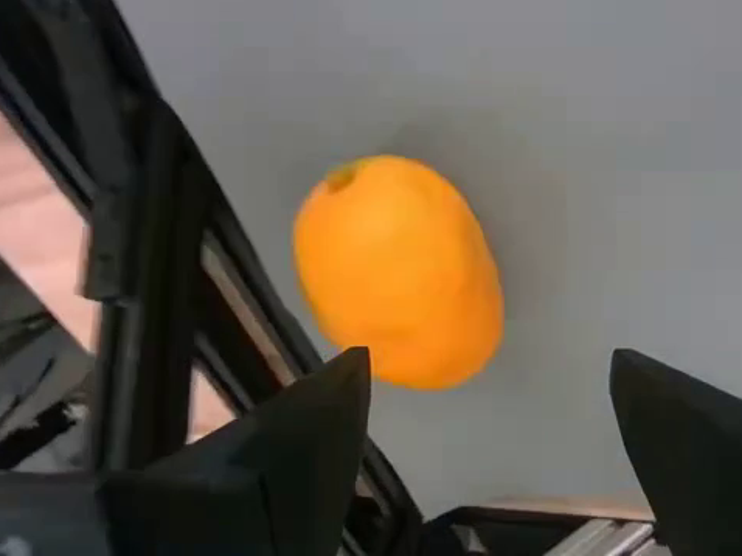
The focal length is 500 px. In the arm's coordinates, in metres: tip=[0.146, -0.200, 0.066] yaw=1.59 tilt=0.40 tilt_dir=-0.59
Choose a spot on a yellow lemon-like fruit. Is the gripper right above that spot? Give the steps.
Yellow lemon-like fruit: pixel (391, 253)
Where the gripper would land: (528, 214)
Error right in the image ≈ -0.031 m
Error up in the image ≈ 0.009 m (as if seen from straight overhead; perspective puts the point's pixel below the landing spot)
Image right, in the arm's axes = (cos(yaw), sin(yaw)) = (cos(1.59), sin(1.59)) = (-0.019, 1.000)
Image up, in the arm's axes = (-sin(yaw), cos(yaw)) = (-1.000, -0.019)
Move = error right * image right + error up * image up = -0.031 * (-0.019, 1.000) + 0.009 * (-1.000, -0.019) = (-0.008, -0.031) m
New position = tip + move = (0.146, -0.200) + (-0.008, -0.031) = (0.138, -0.231) m
Distance to move = sqrt((-0.008)^2 + (-0.031)^2) = 0.032 m
Lined up (within 0.02 m)? 0.032 >= 0.02, so no
